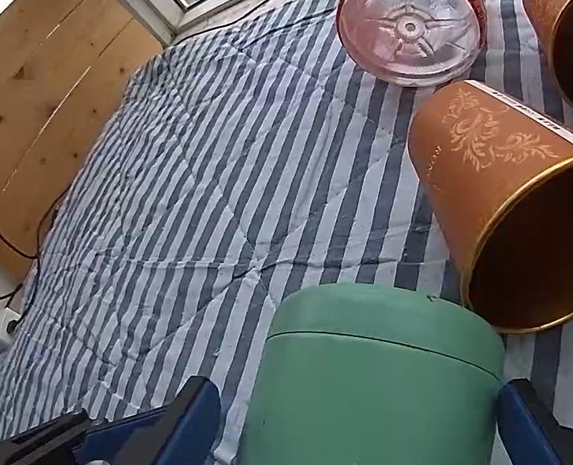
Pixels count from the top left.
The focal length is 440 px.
(1) How much distance separates the camera from the spot at pixel (368, 386)? Answer in centimeters. Roughly is fine. Return JSON.
Solution: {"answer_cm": 10}
(2) The spot at pixel (502, 26) vs the spot at pixel (278, 405): is the first one farther from the camera? Return JSON.
Solution: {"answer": true}
(3) Which is at less depth: the spot at pixel (433, 408) or the spot at pixel (215, 51)? Return JSON.
Solution: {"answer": "spot at pixel (433, 408)"}
